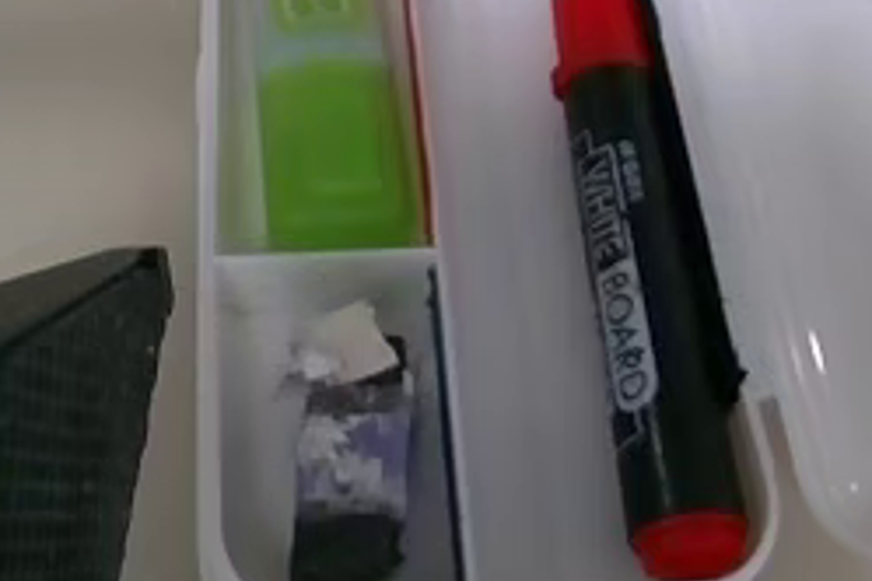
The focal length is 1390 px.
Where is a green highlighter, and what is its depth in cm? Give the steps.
Position in the image: (334, 145)
Endpoints: (253, 29), (375, 19)
Span in the image = √((375 - 253)² + (29 - 19)²) = 122 px
True span ≈ 2.3 cm
Distance = focal length × true span / span in the image = 1390 × 2.3 / 122 = 26.2 cm
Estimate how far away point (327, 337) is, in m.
0.219
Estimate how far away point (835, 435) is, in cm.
21.9
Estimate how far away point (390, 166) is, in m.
0.241
